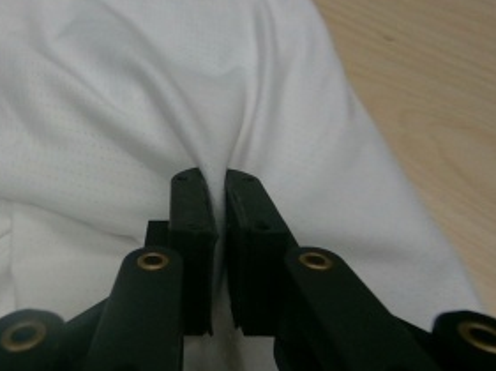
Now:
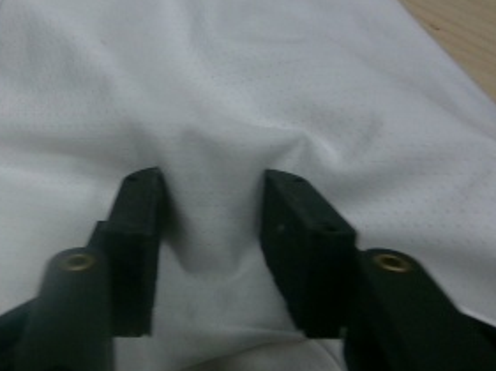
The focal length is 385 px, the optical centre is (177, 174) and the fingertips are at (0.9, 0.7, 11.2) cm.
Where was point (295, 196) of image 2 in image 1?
[239, 196]
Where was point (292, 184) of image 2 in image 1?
[241, 183]
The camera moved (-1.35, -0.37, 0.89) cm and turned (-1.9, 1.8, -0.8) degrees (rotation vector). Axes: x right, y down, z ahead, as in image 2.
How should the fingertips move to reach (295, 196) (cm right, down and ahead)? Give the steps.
In image 1: (239, 196)
Lens distortion: small
Without the rotation = (239, 196) rotated by (1.9, -1.8, 0.8) degrees = (226, 184)
Shift in x = 226 - 295 = -69 px
Pixels from centre = 226 - 177 = 49 px
Depth = (focal length * move right - pixels from centre * move ahead) / shift = (385 * (-1.35) - 49 * 0.89) / (-69) = (-519.75 - 43.61) / (-69) = -563.36 / (-69) = 8.2 cm
Right of the camera = (x - centre x) * depth / focal length = (295 - 177) * 8.2 / 385 = 2.5 cm
Down from the camera = (y - centre y) * depth / focal length = (196 - 174) * 8.2 / 385 = 0.5 cm
Offset = (right, down, depth) - fingertips = (2.5, 0.5, 8.2) - (0.9, 0.7, 11.2) = (1.6, -0.2, -3.0) cm
Would closing now pinch that exact spot? maybe
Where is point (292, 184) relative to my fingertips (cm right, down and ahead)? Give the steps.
In image 1: (241, 183)
Lens distortion: small
Without the rotation = (241, 183) rotated by (1.9, -1.8, 0.8) degrees = (229, 171)
Shift in x = 229 - 292 = -63 px
Pixels from centre = 229 - 177 = 52 px
Depth = (focal length * move right - pixels from centre * move ahead) / shift = (385 * (-1.35) - 52 * 0.89) / (-63) = (-519.75 - 46.28) / (-63) = -566.03 / (-63) = 9.0 cm
Right of the camera = (x - centre x) * depth / focal length = (292 - 177) * 9.0 / 385 = 2.7 cm
Down from the camera = (y - centre y) * depth / focal length = (184 - 174) * 9.0 / 385 = 0.2 cm
Offset = (right, down, depth) - fingertips = (2.7, 0.2, 9.0) - (0.9, 0.7, 11.2) = (1.8, -0.5, -2.2) cm
Would closing now pinch that exact spot? maybe
